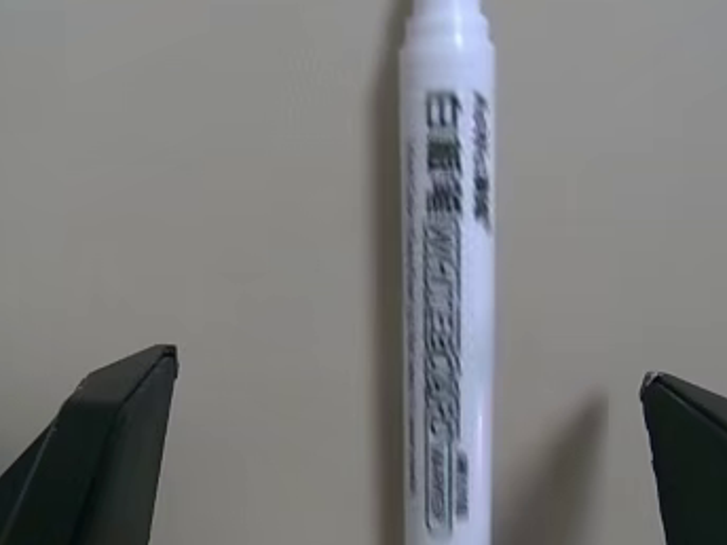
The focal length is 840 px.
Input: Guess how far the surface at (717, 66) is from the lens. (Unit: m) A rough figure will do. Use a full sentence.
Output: The camera sees the surface at (717, 66) at a depth of 0.14m.
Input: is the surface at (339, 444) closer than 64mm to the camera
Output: No.
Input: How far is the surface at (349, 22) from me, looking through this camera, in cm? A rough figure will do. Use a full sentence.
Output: Relative to the camera, the surface at (349, 22) sits at a depth of 14cm.
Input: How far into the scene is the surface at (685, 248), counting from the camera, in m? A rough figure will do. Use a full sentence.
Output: Along the camera's viewing axis, the surface at (685, 248) is 0.15m out.
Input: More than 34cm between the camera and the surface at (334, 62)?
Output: No.
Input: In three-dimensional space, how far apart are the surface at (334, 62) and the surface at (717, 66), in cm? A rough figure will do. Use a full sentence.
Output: The actual distance between the surface at (334, 62) and the surface at (717, 66) is close to 6cm.
